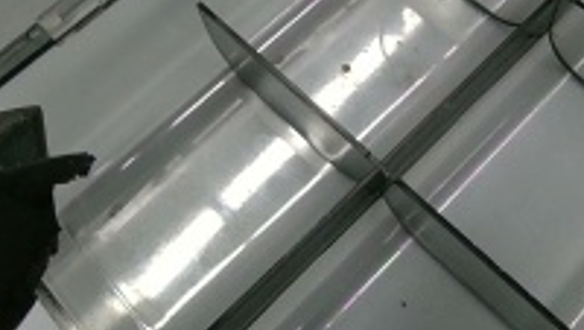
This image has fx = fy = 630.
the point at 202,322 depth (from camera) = 5.8 inches
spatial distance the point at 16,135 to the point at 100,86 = 3.7 inches
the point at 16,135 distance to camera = 3.2 inches
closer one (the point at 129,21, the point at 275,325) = the point at 275,325
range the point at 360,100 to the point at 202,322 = 2.6 inches
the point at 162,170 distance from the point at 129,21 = 1.9 inches
